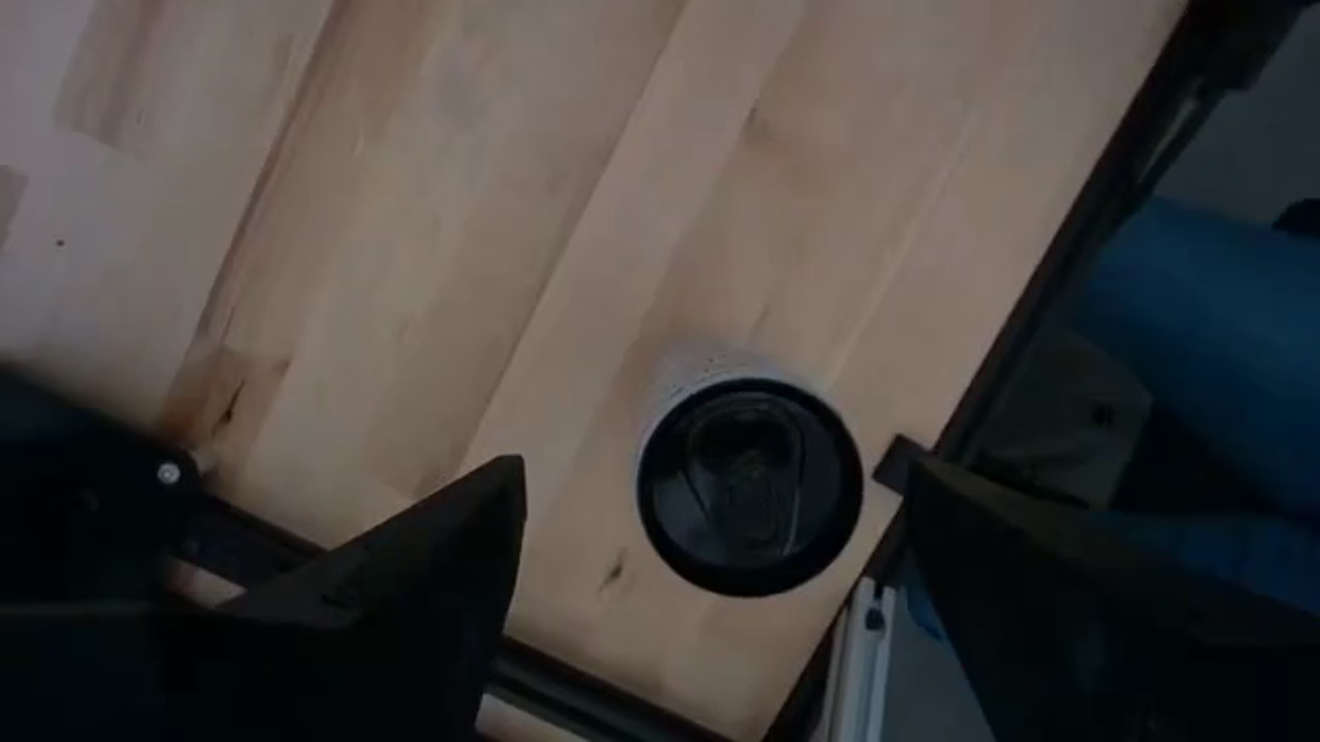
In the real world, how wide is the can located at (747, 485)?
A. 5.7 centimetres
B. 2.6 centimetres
A

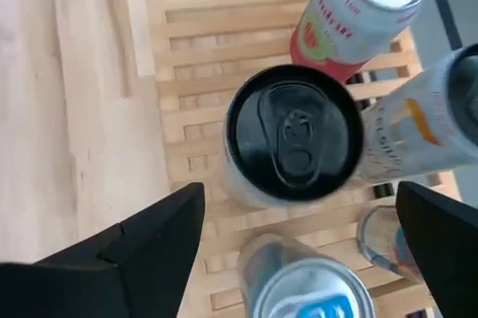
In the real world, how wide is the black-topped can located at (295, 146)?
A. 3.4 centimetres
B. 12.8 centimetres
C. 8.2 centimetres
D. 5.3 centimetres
D

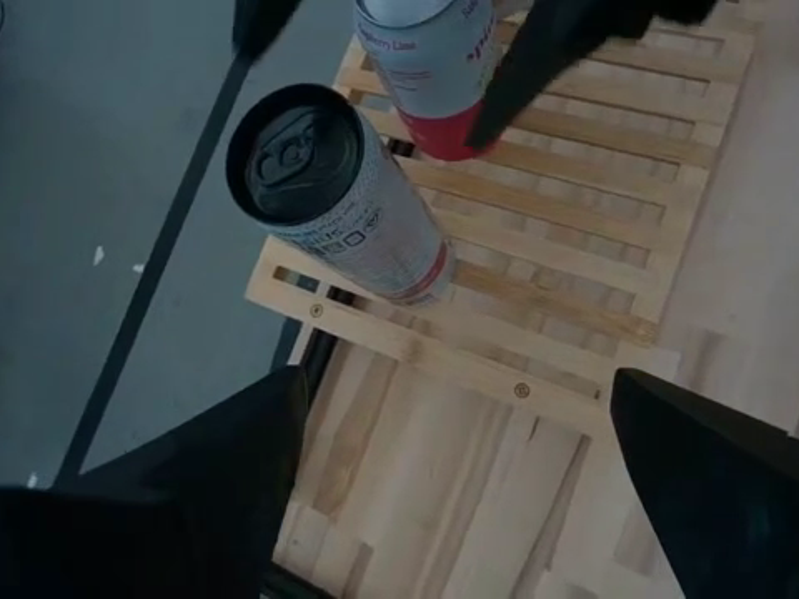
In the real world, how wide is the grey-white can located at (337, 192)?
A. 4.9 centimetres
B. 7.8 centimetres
A

